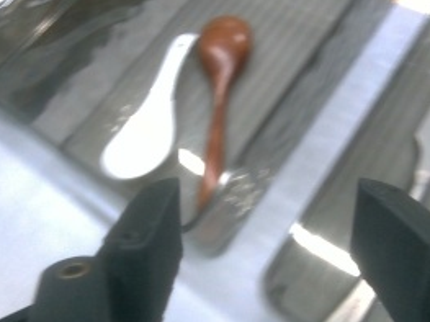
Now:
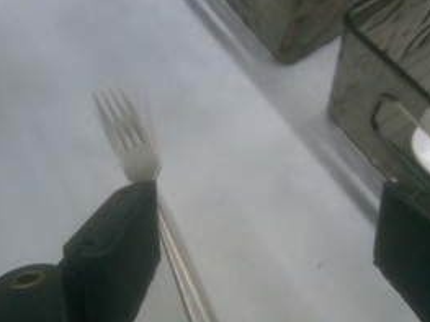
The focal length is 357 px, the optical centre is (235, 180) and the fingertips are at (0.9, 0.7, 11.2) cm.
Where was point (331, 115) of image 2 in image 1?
[63, 152]
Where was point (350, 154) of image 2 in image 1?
[83, 177]
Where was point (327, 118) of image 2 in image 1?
[61, 155]
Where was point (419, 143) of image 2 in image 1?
[109, 156]
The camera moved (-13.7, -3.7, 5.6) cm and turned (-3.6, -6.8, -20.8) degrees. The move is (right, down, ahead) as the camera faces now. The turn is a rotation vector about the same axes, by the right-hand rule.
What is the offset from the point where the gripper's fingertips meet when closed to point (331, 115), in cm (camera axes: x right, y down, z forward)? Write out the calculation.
Match in image 1: (63, 152)
Lens distortion: small
Corrected for the turn = (63, 152) rotated by (3.6, 6.8, 20.8) degrees = (134, 82)
Shift in x = 134 - 331 = -197 px
Pixels from centre = 134 - 235 = -101 px
Depth = (focal length × move right - pixels from centre × move ahead) / shift = (357 × (-13.7) - (-101) × 5.6) / (-197) = (-4890.9 - (-565.6)) / (-197) = -4325.3 / (-197) = 22.0 cm
Right of the camera = (x - centre x) × depth / focal length = (331 - 235) × 22.0 / 357 = 5.9 cm
Down from the camera = (y - centre y) × depth / focal length = (115 - 180) × 22.0 / 357 = -4.0 cm
From the fingertips = (right, down, depth) - fingertips = (5.9, -4.0, 22.0) - (0.9, 0.7, 11.2) = (5.0, -4.7, 10.8) cm
Between the fingers? no
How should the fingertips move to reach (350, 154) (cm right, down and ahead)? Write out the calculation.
Match in image 1: (83, 177)
Lens distortion: small
Corrected for the turn = (83, 177) rotated by (3.6, 6.8, 20.8) degrees = (144, 111)
Shift in x = 144 - 350 = -206 px
Pixels from centre = 144 - 235 = -91 px
Depth = (focal length × move right - pixels from centre × move ahead) / shift = (357 × (-13.7) - (-91) × 5.6) / (-206) = (-4890.9 - (-509.6)) / (-206) = -4381.3 / (-206) = 21.3 cm
Right of the camera = (x - centre x) × depth / focal length = (350 - 235) × 21.3 / 357 = 6.9 cm
Down from the camera = (y - centre y) × depth / focal length = (154 - 180) × 21.3 / 357 = -1.6 cm
From the fingertips = (right, down, depth) - fingertips = (6.9, -1.6, 21.3) - (0.9, 0.7, 11.2) = (6.0, -2.3, 10.1) cm
Between the fingers? no
